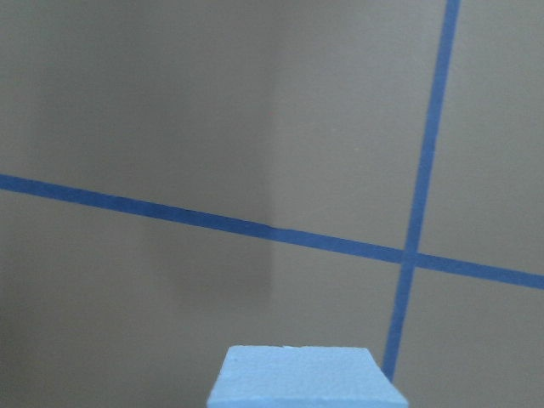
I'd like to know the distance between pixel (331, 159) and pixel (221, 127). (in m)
Close to 0.080 metres.
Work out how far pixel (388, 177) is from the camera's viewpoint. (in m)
0.279 metres or so.
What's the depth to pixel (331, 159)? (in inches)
The camera is 10.9 inches from pixel (331, 159).
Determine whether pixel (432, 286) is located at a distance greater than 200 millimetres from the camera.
yes
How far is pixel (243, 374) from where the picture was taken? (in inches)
Somewhere near 5.2 inches.
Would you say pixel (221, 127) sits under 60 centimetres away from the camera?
yes
